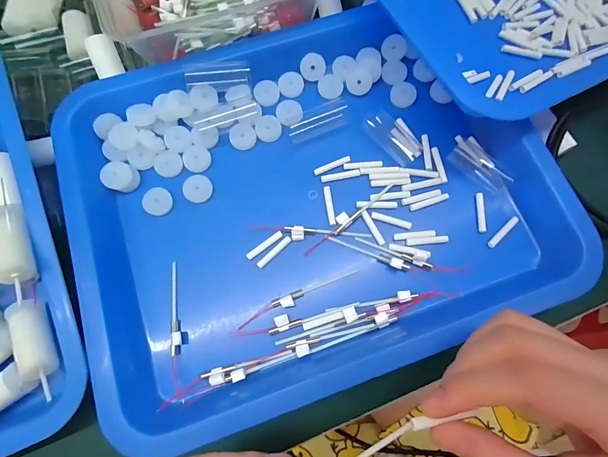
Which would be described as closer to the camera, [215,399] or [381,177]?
[215,399]

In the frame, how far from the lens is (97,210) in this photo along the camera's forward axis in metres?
0.254

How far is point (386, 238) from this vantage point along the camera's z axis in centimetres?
25.7

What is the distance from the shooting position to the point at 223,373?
0.233 meters

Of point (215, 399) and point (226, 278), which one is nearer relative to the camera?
point (215, 399)

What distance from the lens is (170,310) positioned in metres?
0.249

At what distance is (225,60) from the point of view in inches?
11.18

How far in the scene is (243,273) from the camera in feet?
0.832

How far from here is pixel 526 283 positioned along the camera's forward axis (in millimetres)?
236

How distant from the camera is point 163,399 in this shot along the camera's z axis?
231 millimetres

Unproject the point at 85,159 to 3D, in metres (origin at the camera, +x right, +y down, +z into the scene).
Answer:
(-0.159, -0.051, 0.263)

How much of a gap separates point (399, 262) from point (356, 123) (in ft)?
0.385

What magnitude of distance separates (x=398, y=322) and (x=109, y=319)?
18.9cm

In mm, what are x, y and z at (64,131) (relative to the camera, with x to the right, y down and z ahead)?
(-172, -70, 259)

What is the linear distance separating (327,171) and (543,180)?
15.3 cm

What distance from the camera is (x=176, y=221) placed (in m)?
0.268

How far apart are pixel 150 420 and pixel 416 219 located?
21.7 centimetres

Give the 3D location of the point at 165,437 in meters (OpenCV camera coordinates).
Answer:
(-0.080, 0.120, 0.207)

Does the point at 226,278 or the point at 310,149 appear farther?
the point at 310,149

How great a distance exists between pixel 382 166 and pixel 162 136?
0.174 m

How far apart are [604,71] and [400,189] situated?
0.526 feet
